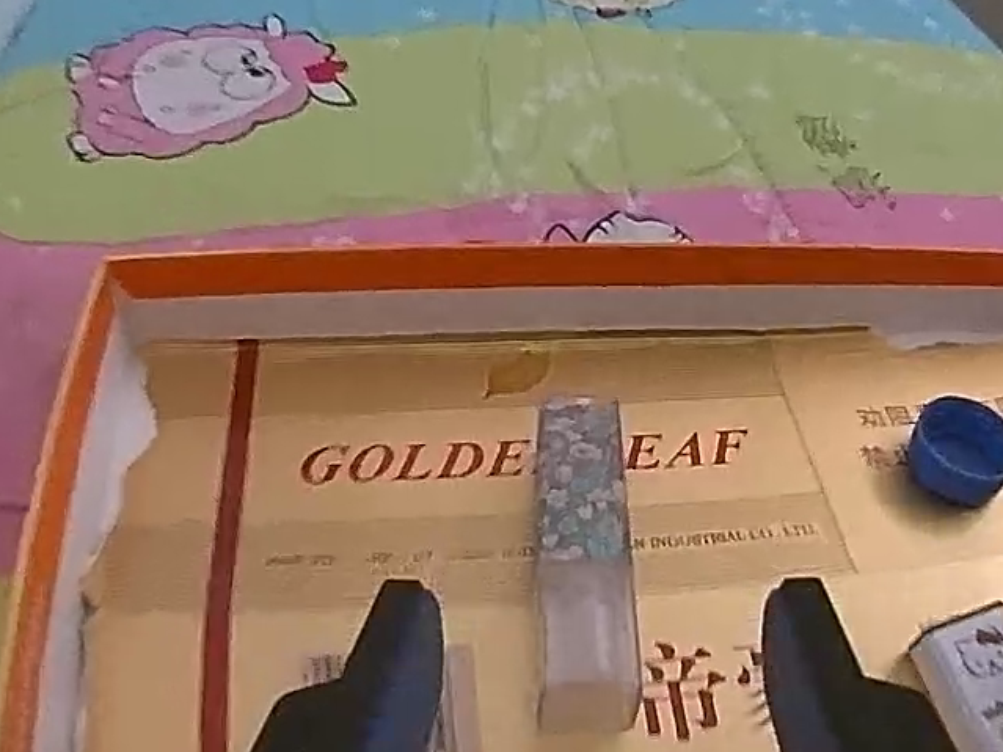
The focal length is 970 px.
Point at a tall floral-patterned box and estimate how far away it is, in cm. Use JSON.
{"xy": [584, 559], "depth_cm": 19.6}
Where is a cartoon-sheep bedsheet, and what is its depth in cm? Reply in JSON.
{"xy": [462, 76], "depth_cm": 37.1}
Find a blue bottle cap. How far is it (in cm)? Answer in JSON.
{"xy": [959, 451], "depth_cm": 24.8}
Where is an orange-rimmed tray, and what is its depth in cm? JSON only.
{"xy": [79, 451], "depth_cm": 20.1}
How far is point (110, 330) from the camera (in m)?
0.23
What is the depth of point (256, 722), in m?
0.18
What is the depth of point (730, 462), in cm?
24.7
